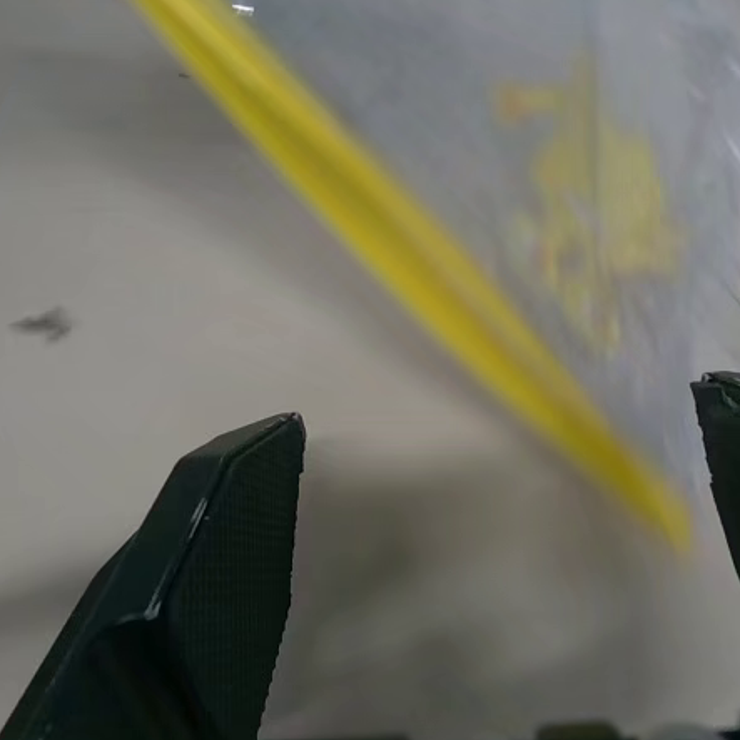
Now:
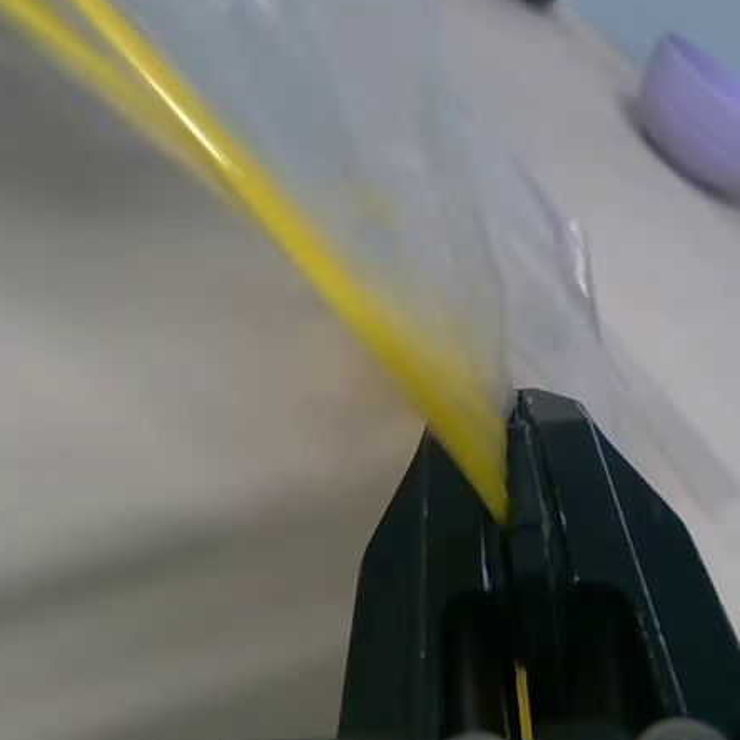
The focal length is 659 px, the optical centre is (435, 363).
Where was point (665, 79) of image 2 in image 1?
out of view
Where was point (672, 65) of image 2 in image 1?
out of view
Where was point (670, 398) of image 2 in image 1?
out of view
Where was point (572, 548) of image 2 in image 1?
on the gripper
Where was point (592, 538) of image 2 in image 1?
on the gripper
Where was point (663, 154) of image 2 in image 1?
out of view
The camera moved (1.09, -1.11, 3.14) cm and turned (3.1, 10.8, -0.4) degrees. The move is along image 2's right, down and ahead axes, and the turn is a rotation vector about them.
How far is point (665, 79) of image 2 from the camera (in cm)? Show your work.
In image 1: out of view, so can't triangulate
Estimated depth ≈ 41.1 cm
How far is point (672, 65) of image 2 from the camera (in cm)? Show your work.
In image 1: out of view, so can't triangulate
Estimated depth ≈ 40.3 cm
